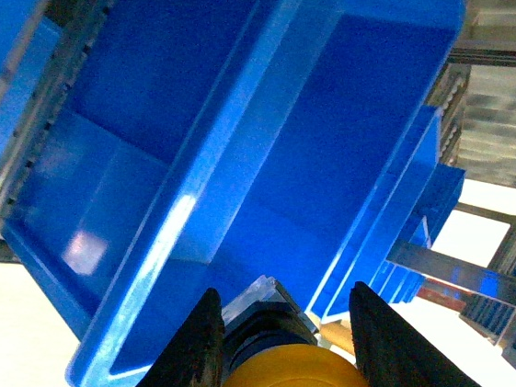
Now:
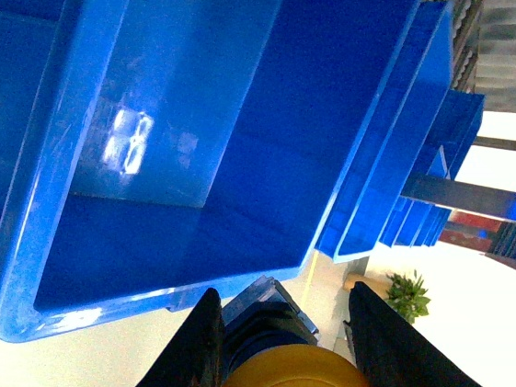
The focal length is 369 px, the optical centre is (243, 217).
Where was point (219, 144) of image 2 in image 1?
[232, 208]
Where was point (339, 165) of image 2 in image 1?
[339, 243]
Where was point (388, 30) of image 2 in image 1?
[389, 135]
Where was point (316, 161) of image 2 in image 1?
[319, 236]
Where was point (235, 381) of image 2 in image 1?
on the gripper
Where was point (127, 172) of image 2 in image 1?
hidden
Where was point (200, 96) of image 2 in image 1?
[222, 168]
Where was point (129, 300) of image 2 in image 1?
hidden
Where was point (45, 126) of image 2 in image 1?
[151, 241]
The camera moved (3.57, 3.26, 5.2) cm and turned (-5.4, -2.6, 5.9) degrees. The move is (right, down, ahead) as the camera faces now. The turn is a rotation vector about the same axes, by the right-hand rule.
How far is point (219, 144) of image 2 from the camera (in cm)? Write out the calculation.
Same point in image 1: (232, 208)
Lens distortion: small
Corrected for the turn = (232, 208) rotated by (5.4, 2.6, -5.9) degrees = (246, 173)
Parallax in y = 173 − 144 = 29 px
Pixels from centre = 173 − 217 = -44 px
Depth = (focal length × move down − pixels from centre × move ahead) ÷ parallax = (369 × 3.26 − (-44) × 5.2) ÷ 29 = (1202.94 − (-228.8)) ÷ 29 = 1431.74 ÷ 29 = 49.4 cm
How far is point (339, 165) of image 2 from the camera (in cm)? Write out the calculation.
Same point in image 1: (339, 243)
Lens distortion: small
Corrected for the turn = (339, 243) rotated by (5.4, 2.6, -5.9) degrees = (357, 197)
Parallax in y = 197 − 165 = 32 px
Pixels from centre = 197 − 217 = -20 px
Depth = (focal length × move down − pixels from centre × move ahead) ÷ parallax = (369 × 3.26 − (-20) × 5.2) ÷ 32 = (1202.94 − (-104)) ÷ 32 = 1306.94 ÷ 32 = 40.8 cm
